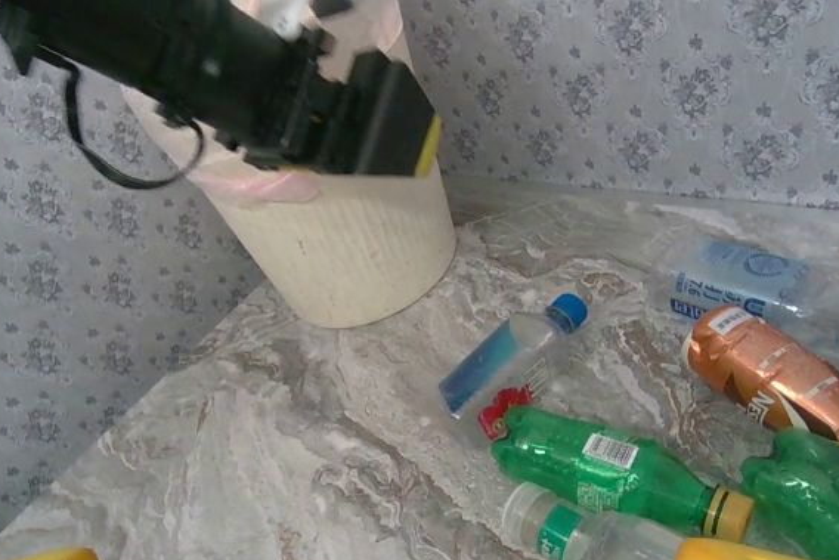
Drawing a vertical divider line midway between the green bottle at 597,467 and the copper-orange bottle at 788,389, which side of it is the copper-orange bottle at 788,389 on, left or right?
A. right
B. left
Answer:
A.
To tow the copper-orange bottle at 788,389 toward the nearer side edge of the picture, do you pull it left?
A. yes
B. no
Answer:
B.
